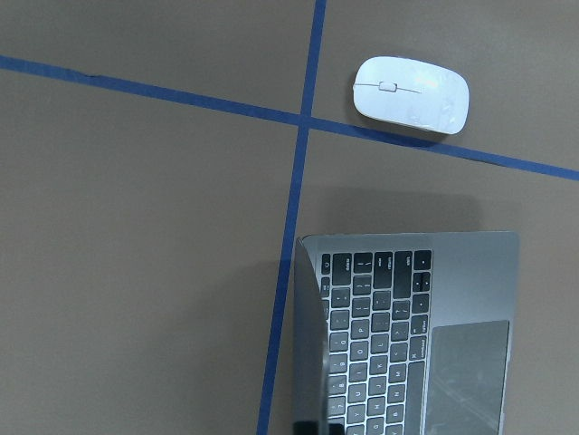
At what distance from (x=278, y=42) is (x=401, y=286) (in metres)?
0.23

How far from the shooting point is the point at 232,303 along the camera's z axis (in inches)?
14.44

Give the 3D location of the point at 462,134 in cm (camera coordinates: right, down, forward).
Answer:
(16.7, -8.1, 40.5)

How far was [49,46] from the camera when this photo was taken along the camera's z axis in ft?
1.09

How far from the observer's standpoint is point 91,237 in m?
0.34

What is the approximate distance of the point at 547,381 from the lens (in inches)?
17.08

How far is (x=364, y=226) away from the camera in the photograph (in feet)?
1.28

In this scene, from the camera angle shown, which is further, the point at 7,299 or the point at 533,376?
the point at 533,376

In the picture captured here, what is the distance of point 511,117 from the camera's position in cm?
41.5

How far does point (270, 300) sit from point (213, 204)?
9.9cm

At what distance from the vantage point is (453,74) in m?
0.38

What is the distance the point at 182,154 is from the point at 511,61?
332mm

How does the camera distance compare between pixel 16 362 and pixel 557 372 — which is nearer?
pixel 16 362

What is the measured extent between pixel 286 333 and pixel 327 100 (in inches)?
8.41

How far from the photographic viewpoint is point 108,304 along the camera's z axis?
1.134ft

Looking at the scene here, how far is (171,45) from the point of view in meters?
0.35

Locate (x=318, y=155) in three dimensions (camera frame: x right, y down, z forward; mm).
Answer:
(27, -58, 379)

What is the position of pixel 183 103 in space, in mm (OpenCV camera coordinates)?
(-90, -97, 354)

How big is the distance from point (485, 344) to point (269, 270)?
0.20 metres

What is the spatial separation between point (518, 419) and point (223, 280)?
1.100 feet
